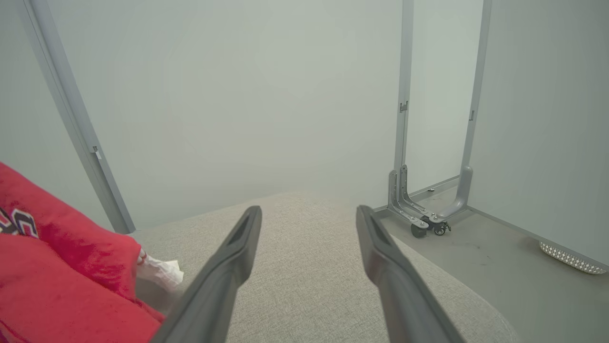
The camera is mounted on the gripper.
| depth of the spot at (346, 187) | 0.94 m |
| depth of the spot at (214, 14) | 0.61 m |
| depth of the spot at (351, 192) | 0.96 m |
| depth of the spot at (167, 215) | 0.73 m |
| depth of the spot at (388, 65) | 0.83 m |
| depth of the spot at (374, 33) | 0.77 m |
